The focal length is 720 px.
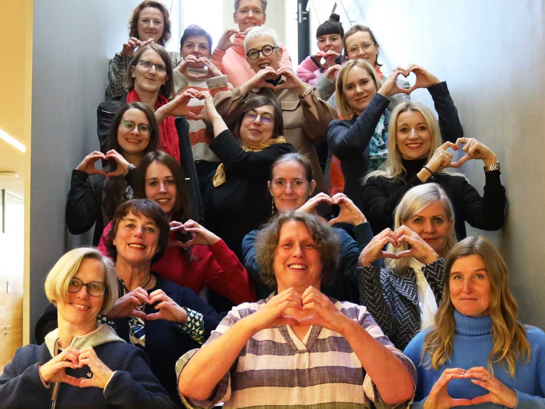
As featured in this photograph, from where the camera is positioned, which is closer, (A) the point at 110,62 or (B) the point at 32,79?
(B) the point at 32,79

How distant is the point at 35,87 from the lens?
9.80ft

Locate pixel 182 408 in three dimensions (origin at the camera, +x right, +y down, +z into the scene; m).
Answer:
(-0.29, 0.65, 2.32)

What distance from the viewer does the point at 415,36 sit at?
4370mm

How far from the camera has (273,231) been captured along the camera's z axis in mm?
2332

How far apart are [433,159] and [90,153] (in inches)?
72.7

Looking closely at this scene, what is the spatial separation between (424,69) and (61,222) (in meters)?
1.77

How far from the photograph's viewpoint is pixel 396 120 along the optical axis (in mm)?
3178

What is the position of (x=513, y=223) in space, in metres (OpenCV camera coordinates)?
(0.92, 0.07, 2.77)

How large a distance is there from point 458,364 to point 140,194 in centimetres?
156

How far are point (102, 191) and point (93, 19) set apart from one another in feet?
4.44

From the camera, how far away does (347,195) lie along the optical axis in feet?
11.0

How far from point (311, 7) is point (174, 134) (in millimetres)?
4272

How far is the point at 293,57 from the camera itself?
7.72m

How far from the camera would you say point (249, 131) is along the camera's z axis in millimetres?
3460

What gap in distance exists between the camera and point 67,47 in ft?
11.4

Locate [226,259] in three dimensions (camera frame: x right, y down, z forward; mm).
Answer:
(-179, 215, 2820)

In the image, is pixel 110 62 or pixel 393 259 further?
pixel 110 62

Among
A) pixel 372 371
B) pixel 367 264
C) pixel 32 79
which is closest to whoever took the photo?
pixel 372 371

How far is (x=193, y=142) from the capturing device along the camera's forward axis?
3856mm

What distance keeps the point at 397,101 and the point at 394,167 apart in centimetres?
79

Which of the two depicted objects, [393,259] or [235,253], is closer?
[393,259]

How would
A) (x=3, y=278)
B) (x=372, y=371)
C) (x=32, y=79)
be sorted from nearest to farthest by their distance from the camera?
(x=372, y=371), (x=32, y=79), (x=3, y=278)
